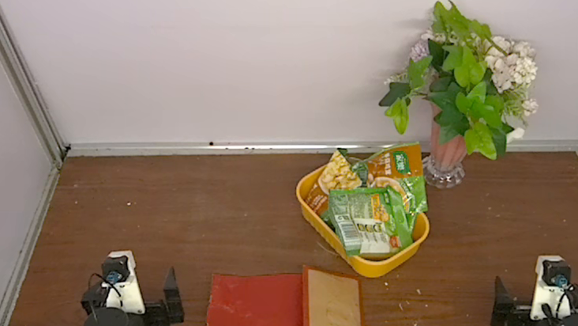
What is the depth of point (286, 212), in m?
1.121
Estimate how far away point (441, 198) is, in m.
1.158
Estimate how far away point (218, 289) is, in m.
0.986
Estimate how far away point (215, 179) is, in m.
1.191
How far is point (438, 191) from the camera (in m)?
1.168
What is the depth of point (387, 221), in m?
1.036
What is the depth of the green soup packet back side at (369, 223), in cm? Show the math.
Edge pixels: (369, 187), (369, 259)
Real size ≈ 13.1 cm
Apparent size = 259 − 187 = 72 px
Focal length ≈ 570 px
Depth = focal length × real size ÷ apparent size = 570 × 13.1 ÷ 72 = 103.7 cm
